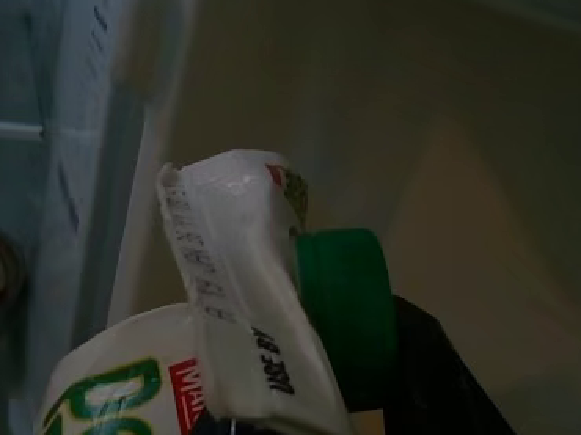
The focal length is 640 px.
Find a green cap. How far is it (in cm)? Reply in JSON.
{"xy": [344, 281], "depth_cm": 8.7}
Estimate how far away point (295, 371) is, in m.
0.071
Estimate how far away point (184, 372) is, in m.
0.114
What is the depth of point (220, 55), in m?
0.169
